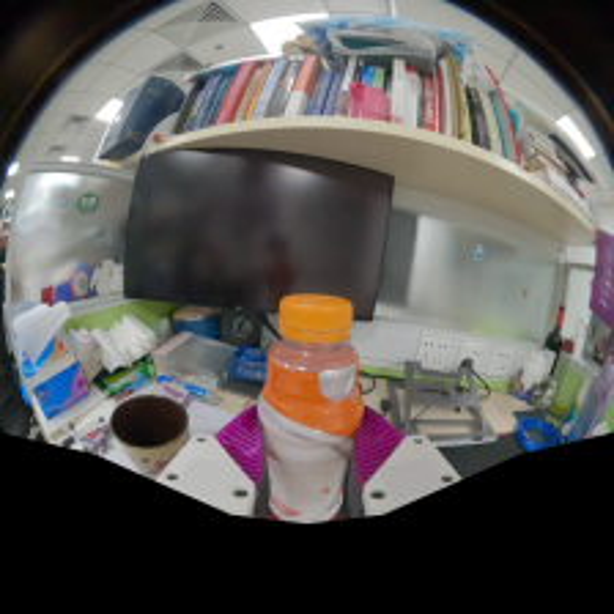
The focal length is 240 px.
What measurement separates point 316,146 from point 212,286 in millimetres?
328

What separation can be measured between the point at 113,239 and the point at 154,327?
0.249 metres

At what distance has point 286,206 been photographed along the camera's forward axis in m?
0.421

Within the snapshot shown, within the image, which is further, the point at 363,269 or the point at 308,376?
the point at 363,269

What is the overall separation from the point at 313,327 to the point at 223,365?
0.379 metres

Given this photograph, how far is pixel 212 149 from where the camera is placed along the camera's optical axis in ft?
1.208

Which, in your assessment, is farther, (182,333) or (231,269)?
(182,333)

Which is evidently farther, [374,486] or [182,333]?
[182,333]

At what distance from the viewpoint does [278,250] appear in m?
0.440

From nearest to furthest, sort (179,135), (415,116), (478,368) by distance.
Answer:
(415,116) → (179,135) → (478,368)

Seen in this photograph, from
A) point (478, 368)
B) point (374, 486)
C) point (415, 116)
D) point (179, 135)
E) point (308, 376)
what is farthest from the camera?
point (478, 368)

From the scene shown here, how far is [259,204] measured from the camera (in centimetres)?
41.3

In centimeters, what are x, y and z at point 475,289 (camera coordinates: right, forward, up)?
(42.3, 49.7, 4.2)

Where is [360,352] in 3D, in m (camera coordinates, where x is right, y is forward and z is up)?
(0.124, 0.558, -0.111)

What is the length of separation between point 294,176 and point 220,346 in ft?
1.238

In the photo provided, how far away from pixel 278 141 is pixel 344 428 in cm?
43.3

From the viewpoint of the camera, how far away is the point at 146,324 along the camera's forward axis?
0.489 m

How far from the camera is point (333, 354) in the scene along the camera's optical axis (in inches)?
4.04

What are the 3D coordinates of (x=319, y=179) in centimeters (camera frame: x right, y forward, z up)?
(2.1, 41.5, 24.2)

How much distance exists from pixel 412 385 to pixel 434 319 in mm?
189

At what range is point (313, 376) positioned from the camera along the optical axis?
0.095 metres

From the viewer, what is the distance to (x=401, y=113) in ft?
0.894

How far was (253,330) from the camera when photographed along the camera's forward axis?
0.549 metres
